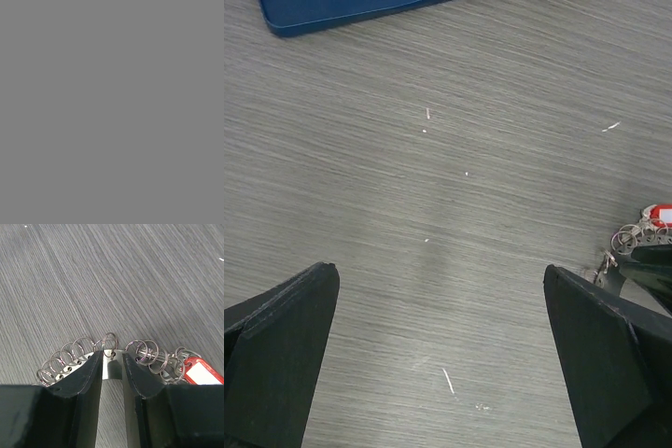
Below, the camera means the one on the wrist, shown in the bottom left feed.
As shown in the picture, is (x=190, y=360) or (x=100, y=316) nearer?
(x=190, y=360)

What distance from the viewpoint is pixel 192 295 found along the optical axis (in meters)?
0.165

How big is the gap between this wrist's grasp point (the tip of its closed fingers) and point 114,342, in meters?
0.026

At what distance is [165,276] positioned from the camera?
172 millimetres

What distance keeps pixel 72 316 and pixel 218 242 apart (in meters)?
0.155

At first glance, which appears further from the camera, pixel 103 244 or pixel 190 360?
pixel 103 244

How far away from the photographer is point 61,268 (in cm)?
19.4

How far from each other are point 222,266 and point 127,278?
8.8cm

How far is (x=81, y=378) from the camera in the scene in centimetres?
9.1

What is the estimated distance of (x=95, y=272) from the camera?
0.610 feet

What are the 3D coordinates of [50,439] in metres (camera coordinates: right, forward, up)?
(-0.015, 0.043, -0.025)

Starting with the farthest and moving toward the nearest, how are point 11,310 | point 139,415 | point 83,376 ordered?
point 11,310, point 83,376, point 139,415

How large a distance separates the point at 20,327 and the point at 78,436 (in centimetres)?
15.9

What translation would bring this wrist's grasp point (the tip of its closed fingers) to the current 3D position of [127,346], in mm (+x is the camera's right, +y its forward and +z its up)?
(15, 20, 8)

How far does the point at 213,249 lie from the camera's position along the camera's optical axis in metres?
0.167

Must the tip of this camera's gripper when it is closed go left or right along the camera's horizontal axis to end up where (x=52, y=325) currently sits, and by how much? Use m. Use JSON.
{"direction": "left", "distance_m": 0.061}

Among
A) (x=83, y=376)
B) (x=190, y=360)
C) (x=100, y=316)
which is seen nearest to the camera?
(x=83, y=376)

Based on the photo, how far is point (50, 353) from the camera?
0.184 meters

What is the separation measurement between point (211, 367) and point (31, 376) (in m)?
0.169

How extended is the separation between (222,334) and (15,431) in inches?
6.66

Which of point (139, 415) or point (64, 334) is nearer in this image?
point (139, 415)

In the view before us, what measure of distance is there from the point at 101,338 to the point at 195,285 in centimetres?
10.0

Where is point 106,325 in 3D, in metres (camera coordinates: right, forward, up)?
(-0.006, 0.177, 0.011)

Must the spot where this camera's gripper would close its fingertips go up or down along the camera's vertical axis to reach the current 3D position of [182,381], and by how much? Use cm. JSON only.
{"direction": "down", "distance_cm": 2.2}

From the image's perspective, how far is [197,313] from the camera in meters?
0.162

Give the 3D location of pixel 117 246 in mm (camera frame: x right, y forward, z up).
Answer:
(5, 185, 92)

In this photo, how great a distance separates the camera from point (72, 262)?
0.192 m
